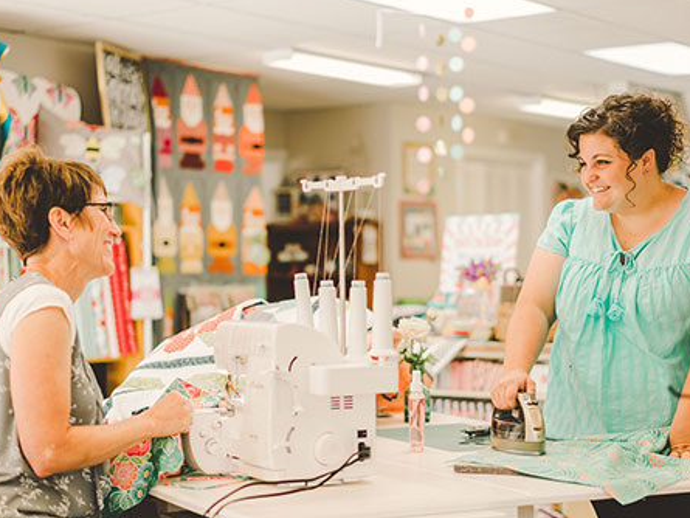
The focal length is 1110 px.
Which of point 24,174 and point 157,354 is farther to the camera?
point 157,354

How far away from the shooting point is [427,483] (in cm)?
231

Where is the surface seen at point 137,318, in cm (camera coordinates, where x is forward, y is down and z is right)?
(618, 33, -115)

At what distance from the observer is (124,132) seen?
6.03m

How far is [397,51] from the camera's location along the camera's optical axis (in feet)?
22.4

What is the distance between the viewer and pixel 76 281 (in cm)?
222

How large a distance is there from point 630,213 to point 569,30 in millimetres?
3844

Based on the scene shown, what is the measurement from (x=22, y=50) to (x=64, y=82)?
12.0 inches

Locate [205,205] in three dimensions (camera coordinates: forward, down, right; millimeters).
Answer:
(7002, -336, -876)

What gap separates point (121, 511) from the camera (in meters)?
2.26

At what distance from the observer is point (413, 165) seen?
8.96 meters

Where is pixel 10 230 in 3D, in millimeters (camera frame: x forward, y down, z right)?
(2184, -56, -653)

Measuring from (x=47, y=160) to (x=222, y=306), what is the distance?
15.9ft

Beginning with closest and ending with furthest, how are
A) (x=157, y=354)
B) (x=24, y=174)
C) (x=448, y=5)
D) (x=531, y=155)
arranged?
1. (x=24, y=174)
2. (x=157, y=354)
3. (x=448, y=5)
4. (x=531, y=155)

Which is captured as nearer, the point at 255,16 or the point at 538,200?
the point at 255,16

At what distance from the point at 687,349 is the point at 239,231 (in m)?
5.01

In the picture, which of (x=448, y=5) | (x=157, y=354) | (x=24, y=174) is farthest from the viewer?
(x=448, y=5)

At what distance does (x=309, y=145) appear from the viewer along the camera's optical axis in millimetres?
9222

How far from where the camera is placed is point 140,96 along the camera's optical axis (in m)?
6.55

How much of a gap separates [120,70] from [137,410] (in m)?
4.19

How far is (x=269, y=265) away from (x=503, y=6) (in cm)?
370

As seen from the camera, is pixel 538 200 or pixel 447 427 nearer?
pixel 447 427

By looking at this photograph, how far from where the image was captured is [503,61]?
7.07 metres
